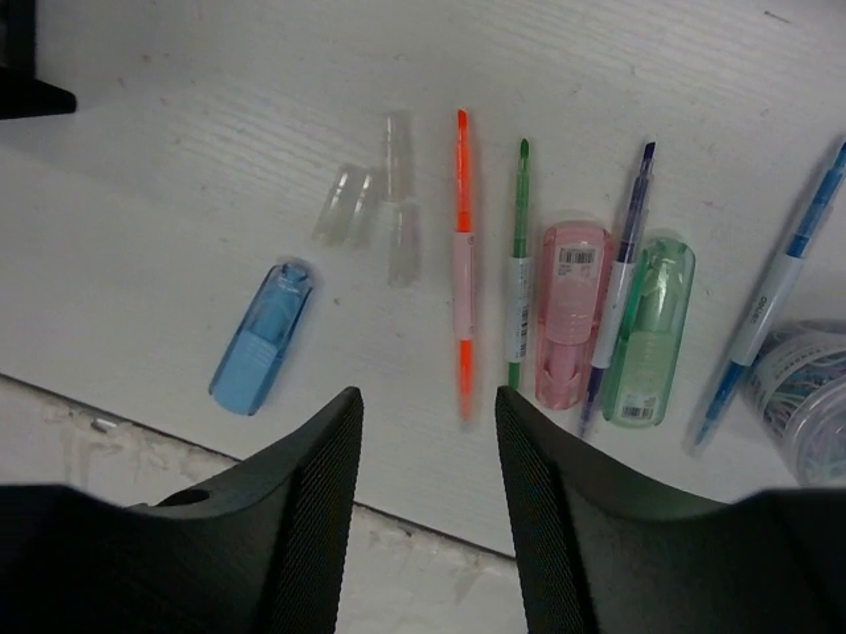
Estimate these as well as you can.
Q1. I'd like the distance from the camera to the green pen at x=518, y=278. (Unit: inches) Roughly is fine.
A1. 8 in or so.

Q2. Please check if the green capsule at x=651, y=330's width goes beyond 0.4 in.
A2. Yes

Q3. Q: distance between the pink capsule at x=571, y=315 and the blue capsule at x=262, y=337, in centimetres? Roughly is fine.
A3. Somewhere around 14 cm.

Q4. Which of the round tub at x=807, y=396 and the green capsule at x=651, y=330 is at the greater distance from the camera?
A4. The green capsule is deeper.

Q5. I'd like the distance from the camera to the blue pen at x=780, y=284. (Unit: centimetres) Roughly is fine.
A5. Maybe 20 cm.

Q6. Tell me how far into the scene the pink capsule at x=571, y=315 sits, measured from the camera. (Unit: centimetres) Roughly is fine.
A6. Looks like 21 cm.

